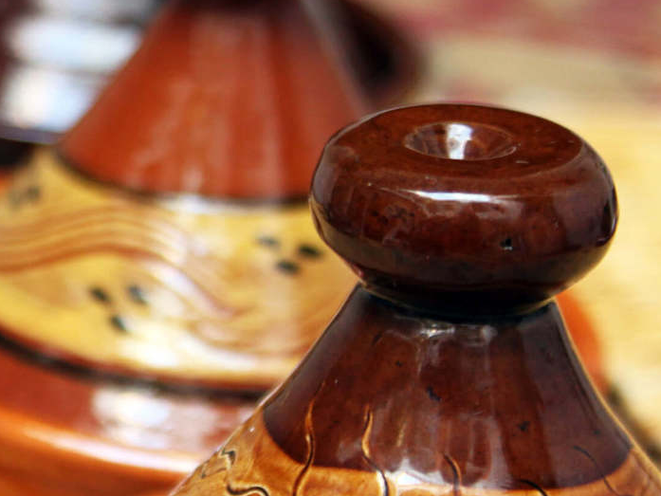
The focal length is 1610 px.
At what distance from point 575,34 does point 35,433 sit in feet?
3.05

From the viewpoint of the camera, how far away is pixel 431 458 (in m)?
0.31

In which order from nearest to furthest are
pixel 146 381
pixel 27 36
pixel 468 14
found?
1. pixel 146 381
2. pixel 27 36
3. pixel 468 14

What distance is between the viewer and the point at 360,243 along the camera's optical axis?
0.30 metres

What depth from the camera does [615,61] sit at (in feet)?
4.20

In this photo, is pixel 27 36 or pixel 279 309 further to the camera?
pixel 27 36

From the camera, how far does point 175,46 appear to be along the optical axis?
547 mm

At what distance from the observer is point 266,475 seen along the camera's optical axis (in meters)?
0.33

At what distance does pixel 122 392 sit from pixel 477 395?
8.9 inches

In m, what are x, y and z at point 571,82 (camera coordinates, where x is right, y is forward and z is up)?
(0.18, 1.23, 0.12)

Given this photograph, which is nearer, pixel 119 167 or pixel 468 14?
pixel 119 167

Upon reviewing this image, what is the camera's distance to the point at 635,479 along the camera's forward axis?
0.34 metres

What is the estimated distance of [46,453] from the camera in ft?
1.56

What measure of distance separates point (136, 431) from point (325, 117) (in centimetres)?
13

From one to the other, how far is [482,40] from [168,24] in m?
0.80

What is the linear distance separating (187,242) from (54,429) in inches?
3.4

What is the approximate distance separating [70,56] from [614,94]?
0.55m

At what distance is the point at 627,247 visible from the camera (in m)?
0.86

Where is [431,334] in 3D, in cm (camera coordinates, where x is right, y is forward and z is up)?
(2, 32, -2)

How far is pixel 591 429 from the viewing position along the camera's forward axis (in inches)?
13.2

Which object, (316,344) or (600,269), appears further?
(600,269)

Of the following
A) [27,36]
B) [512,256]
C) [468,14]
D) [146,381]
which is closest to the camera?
[512,256]

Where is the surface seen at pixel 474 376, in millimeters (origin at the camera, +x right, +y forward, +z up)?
(27, 317, -25)
